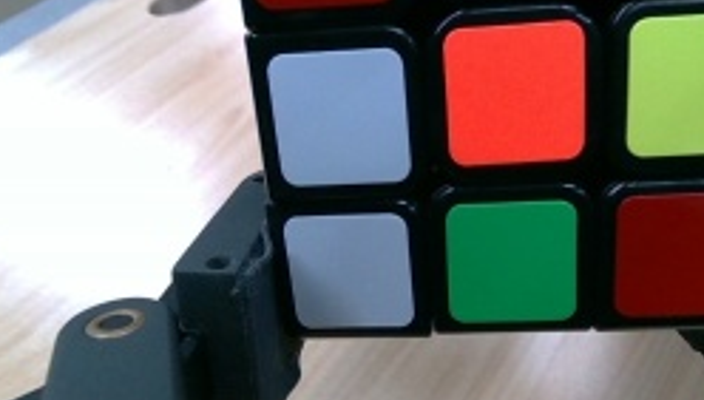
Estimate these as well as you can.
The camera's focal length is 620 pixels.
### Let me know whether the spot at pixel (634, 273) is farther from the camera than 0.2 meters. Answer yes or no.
no

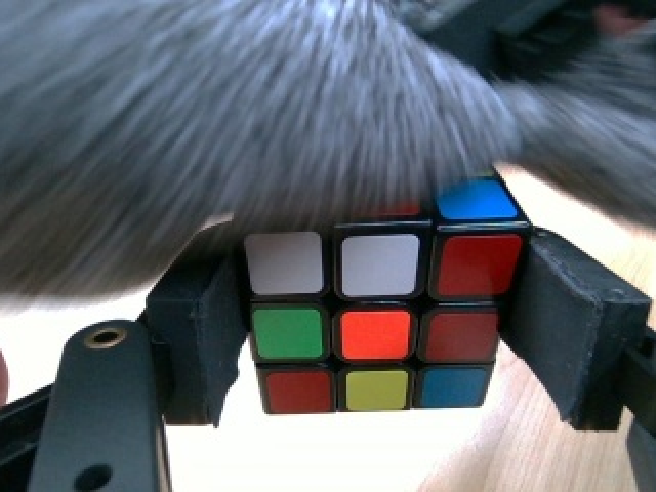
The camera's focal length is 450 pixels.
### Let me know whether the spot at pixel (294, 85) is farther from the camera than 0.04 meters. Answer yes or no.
yes

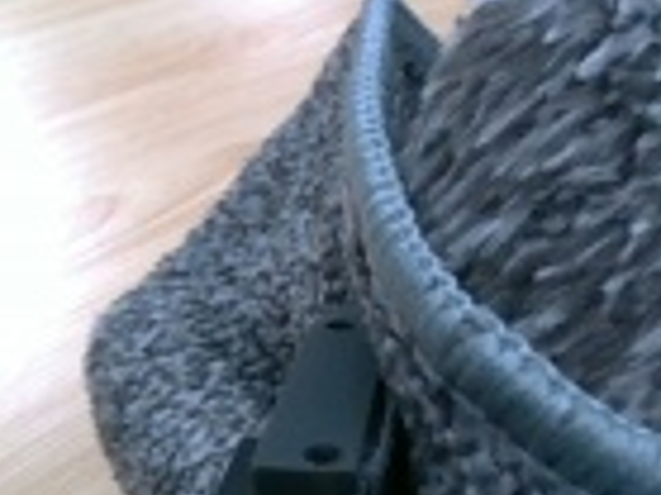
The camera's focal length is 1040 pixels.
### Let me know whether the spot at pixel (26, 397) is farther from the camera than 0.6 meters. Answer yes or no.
no

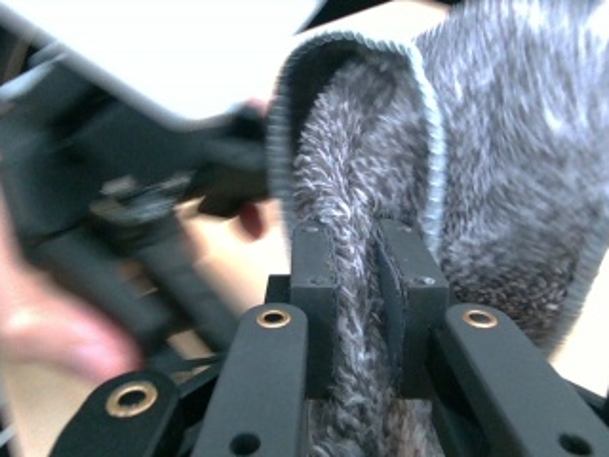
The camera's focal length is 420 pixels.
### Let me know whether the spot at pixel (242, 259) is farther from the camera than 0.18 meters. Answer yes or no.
yes

